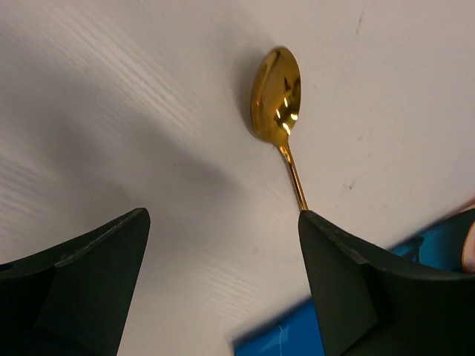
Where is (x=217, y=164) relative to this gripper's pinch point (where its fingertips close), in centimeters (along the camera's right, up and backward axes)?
(-0.6, 3.0, -4.8)

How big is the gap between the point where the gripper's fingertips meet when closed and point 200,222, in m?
0.057

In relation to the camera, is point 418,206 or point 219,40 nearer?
point 219,40

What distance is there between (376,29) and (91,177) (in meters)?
0.237

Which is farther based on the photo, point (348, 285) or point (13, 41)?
point (13, 41)

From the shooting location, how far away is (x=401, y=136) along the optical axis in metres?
0.277

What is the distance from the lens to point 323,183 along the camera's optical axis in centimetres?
24.6

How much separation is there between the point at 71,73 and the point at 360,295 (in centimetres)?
16.1

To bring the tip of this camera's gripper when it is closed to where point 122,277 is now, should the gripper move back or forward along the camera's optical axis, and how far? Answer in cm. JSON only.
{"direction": "back", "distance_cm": 3.5}

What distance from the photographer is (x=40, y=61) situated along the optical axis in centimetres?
14.0

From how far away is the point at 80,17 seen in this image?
0.468ft

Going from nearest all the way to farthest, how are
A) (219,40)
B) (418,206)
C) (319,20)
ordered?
(219,40) < (319,20) < (418,206)

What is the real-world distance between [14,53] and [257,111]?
129 mm

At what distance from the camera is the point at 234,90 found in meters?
0.189

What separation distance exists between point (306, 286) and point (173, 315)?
0.124 m

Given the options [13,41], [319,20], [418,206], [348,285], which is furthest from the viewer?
[418,206]

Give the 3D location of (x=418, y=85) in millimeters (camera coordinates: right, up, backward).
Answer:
(173, 92, -270)

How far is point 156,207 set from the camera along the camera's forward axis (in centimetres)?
18.5

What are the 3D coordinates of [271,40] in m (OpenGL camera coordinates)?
(0.024, 0.094, -0.191)

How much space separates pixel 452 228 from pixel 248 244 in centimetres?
29.1

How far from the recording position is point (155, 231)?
189 mm

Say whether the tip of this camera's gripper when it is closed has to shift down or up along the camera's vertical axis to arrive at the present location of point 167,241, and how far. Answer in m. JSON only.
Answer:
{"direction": "down", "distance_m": 0.022}

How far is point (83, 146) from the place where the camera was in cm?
15.7

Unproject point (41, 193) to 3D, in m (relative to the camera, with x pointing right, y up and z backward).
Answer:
(-0.103, -0.006, -0.154)

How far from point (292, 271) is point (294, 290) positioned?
0.068ft

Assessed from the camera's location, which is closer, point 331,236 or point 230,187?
point 331,236

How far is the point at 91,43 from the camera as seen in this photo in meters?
0.147
